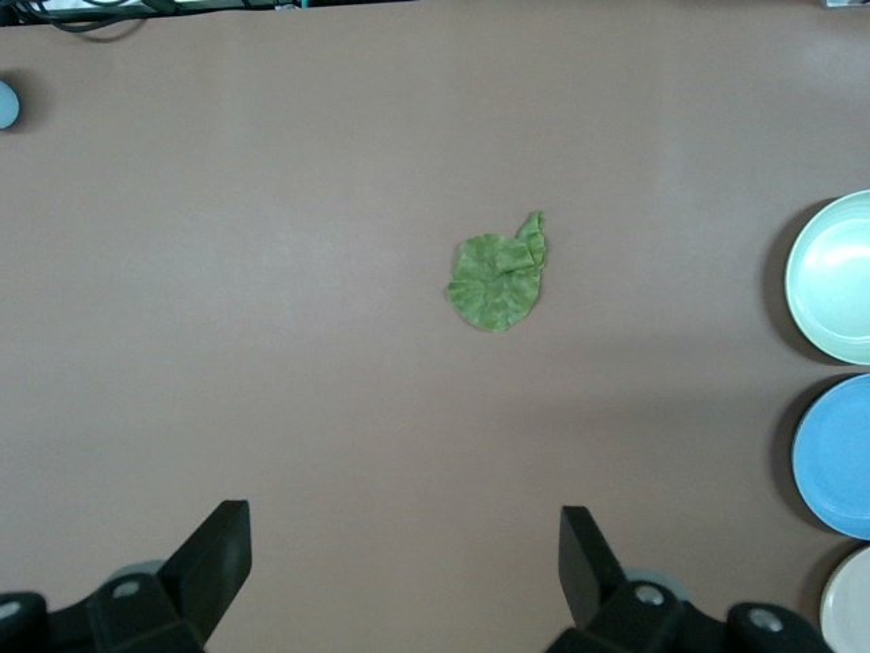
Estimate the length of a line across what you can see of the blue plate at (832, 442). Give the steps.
Actual span ≈ 16.4 cm
Edges: (831, 389), (831, 527)
Span in the image = 527 − 389 = 138 px
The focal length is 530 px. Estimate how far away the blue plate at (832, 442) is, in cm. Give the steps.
Depth = focal length × actual span / span in the image = 530 × 16.4 / 138 = 63.0 cm
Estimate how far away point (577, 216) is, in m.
0.664
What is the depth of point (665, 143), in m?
0.654
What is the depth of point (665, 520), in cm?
68.0
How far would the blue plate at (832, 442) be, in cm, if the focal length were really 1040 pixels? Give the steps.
Depth = focal length × actual span / span in the image = 1040 × 16.4 / 138 = 123.6 cm
